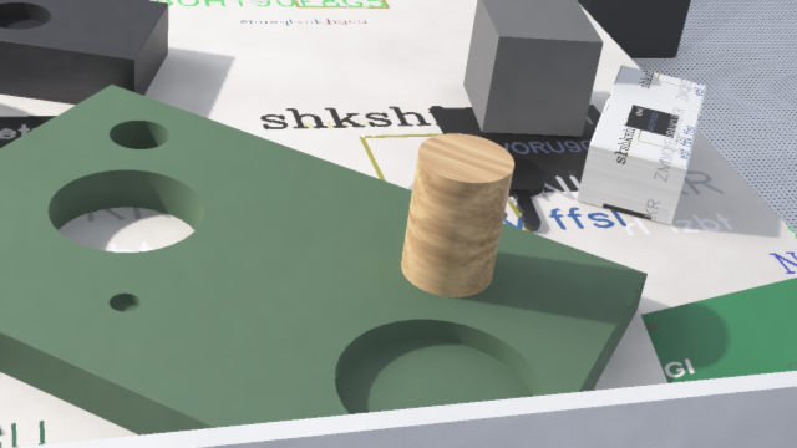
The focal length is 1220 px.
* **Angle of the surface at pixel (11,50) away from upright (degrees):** 0°
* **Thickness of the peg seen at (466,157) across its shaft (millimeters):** 27 mm
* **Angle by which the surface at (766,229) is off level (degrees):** 0°
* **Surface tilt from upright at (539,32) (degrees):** 89°
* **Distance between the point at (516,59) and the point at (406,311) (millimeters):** 145 mm
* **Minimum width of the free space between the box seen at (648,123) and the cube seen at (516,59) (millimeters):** 7 mm
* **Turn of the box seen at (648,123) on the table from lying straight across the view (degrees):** 72°
